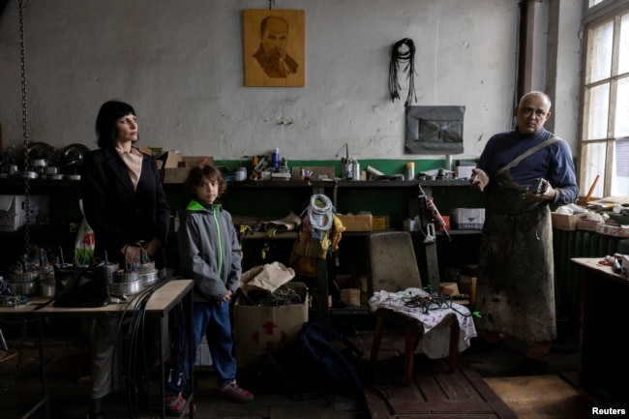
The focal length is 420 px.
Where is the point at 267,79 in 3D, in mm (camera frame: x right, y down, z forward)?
(-476, -1315, 4246)

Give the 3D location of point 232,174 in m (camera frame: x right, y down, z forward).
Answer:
(-0.82, -0.35, 4.19)

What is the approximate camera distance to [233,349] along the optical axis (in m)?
3.29

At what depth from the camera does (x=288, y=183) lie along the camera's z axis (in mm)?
3928

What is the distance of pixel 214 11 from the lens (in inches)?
165

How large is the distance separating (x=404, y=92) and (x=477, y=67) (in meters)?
0.82

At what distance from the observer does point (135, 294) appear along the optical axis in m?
2.04

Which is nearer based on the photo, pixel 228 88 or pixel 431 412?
pixel 431 412

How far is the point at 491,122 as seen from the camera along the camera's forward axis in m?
4.45

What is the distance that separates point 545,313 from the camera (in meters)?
3.12

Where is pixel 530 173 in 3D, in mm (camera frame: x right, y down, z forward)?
(1635, -271, 3166)

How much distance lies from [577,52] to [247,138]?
134 inches

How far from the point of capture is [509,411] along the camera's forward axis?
2633mm

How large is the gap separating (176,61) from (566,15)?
391 centimetres

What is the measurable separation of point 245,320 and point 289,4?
3.11 m

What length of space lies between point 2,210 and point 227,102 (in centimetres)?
228

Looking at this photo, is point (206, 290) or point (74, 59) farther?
point (74, 59)

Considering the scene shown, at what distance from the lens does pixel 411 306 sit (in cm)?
303

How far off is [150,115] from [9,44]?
1536mm

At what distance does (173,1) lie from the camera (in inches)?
165

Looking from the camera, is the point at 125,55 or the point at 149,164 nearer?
the point at 149,164
